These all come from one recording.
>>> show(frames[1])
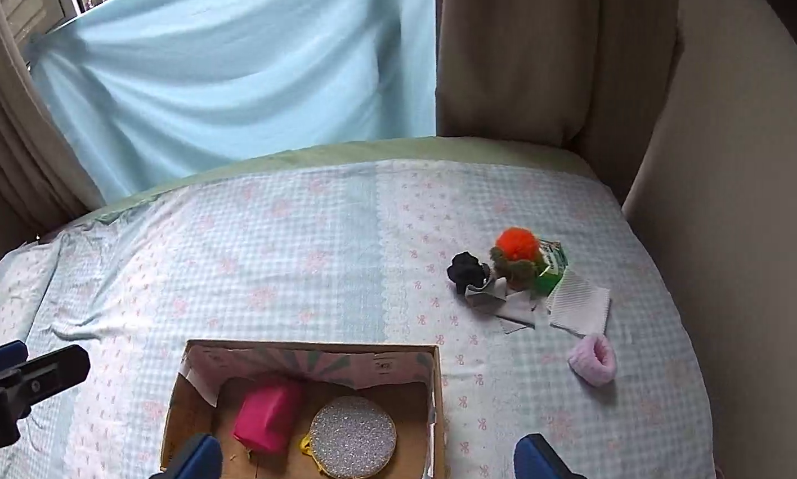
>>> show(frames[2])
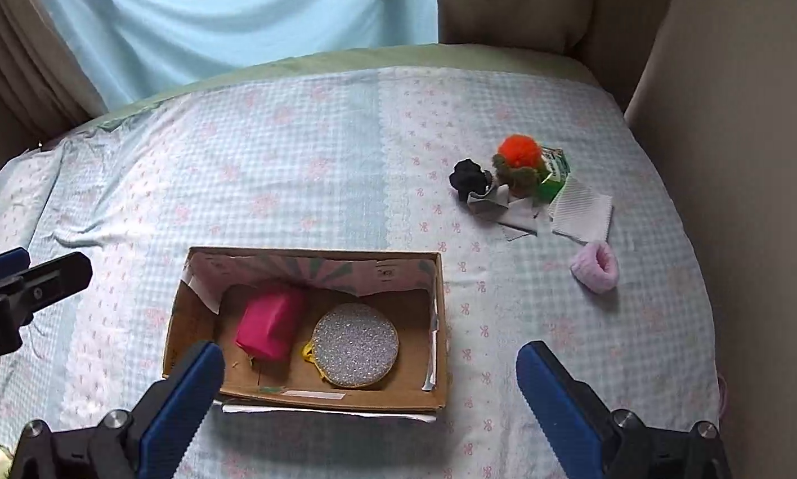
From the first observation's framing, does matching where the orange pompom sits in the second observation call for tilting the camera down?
Yes
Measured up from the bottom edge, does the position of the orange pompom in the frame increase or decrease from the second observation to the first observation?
Decrease
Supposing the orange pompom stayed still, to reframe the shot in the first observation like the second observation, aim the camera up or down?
Down
